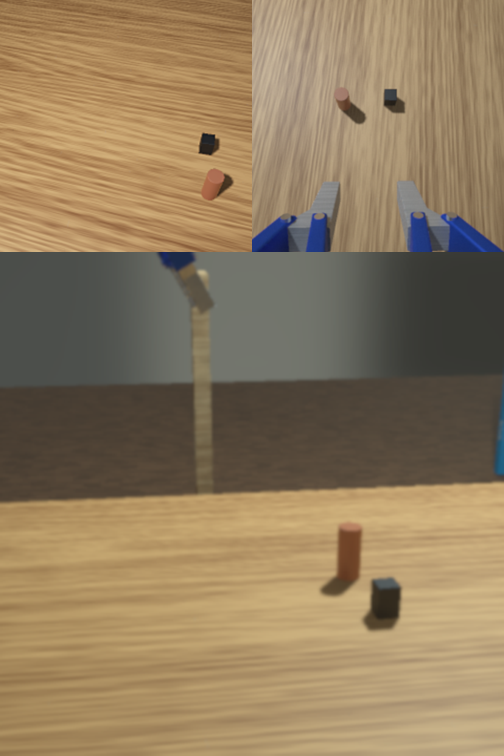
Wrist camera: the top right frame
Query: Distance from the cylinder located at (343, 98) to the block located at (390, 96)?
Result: roughly 3.1 inches
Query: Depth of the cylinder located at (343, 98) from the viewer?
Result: Close to 15.2 inches.
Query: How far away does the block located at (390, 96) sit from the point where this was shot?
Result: Approximately 16.3 inches.
